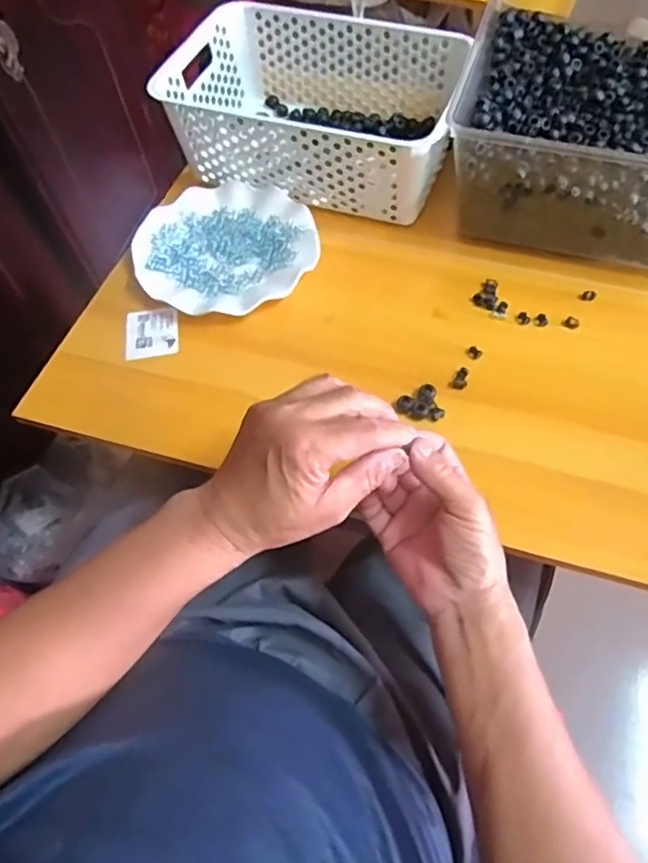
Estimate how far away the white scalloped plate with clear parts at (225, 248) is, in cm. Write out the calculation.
Opposite edges: (130, 248), (320, 248)
Actual size ~ 20.0 cm
Size in the image = 320 - 130 = 190 px
Focal length ~ 600 px
Distance from the camera = focal length * actual size / size in the image = 600 * 20.0 / 190 = 63.2 cm
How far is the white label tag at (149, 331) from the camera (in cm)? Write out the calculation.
Opposite edges: (125, 334), (178, 334)
Actual size ~ 5.3 cm
Size in the image = 178 - 125 = 53 px
Distance from the camera = focal length * actual size / size in the image = 600 * 5.3 / 53 = 60.0 cm
